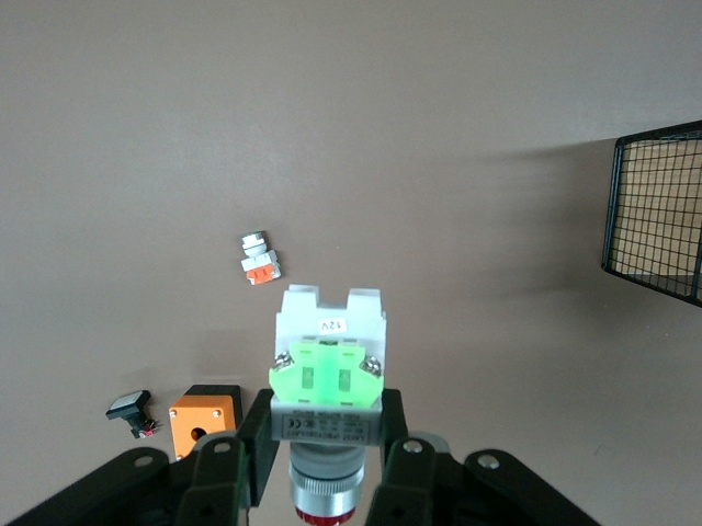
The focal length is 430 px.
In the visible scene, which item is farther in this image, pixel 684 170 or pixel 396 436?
pixel 684 170

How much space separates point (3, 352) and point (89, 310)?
151 mm

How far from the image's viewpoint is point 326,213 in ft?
1.73

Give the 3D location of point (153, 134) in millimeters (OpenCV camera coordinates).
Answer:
(-250, -166, 525)

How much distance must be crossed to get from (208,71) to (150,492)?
0.51 m

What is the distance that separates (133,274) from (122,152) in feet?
0.52

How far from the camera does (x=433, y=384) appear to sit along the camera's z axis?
1.844 ft

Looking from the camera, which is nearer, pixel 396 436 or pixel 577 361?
pixel 396 436

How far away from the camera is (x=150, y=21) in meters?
0.50

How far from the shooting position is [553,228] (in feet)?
1.67

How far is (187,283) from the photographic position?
0.56 m

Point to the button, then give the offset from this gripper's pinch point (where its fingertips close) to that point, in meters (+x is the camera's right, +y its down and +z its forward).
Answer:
(326, 384), offset (0.001, -0.023, -0.022)

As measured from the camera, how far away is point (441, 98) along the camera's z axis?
19.32 inches

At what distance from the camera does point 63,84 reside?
1.710 feet

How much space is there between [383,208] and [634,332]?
35.0 centimetres

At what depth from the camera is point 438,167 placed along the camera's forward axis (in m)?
0.51

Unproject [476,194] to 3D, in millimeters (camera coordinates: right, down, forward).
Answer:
(146, -88, 509)
